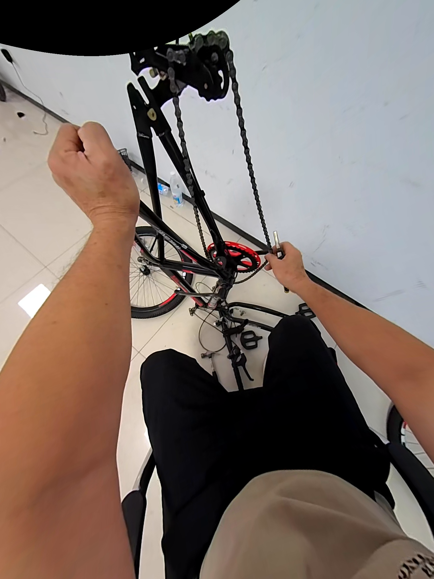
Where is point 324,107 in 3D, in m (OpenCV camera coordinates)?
(0.324, -0.550, 0.576)

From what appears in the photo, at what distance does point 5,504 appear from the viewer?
0.097 metres

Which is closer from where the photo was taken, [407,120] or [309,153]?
[407,120]

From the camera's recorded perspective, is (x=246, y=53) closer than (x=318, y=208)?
Yes

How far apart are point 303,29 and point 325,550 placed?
3.233ft

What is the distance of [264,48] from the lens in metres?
0.542

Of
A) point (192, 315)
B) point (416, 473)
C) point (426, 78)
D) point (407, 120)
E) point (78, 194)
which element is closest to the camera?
point (78, 194)

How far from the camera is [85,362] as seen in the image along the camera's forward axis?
0.143 m

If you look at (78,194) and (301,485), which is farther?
(301,485)

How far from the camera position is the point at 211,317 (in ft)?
3.415

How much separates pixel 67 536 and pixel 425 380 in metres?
0.374

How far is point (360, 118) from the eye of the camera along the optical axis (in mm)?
530

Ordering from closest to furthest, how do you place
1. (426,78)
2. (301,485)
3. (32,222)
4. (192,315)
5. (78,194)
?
(78,194), (301,485), (426,78), (192,315), (32,222)

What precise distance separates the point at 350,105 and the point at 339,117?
0.037 metres

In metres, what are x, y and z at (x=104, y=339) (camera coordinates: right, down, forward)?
(-0.097, 0.043, 0.164)

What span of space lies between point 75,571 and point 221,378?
0.880 meters

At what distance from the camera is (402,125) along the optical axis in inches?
18.35

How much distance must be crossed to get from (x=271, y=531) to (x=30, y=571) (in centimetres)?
21.8

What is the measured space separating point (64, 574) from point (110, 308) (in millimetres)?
151

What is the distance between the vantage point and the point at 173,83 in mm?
228

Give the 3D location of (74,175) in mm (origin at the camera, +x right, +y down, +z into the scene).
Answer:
(-150, -120, 200)

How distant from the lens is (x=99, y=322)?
0.166 meters

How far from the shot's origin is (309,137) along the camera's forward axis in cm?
65.5
